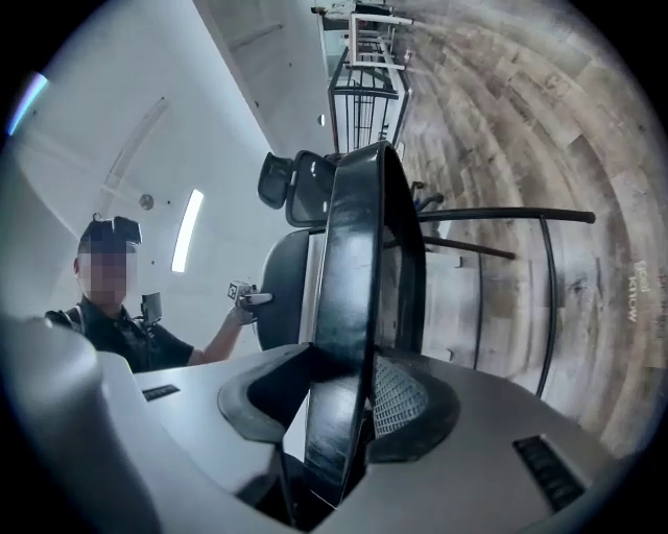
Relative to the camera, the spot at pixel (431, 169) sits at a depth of 1.009 meters.
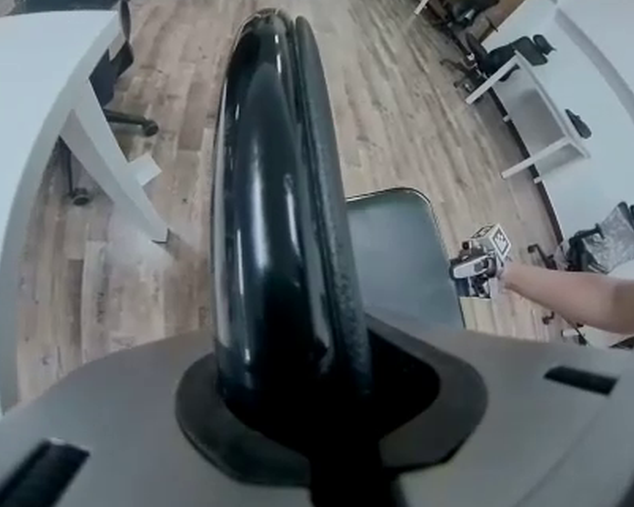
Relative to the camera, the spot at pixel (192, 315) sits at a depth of 0.786 meters.
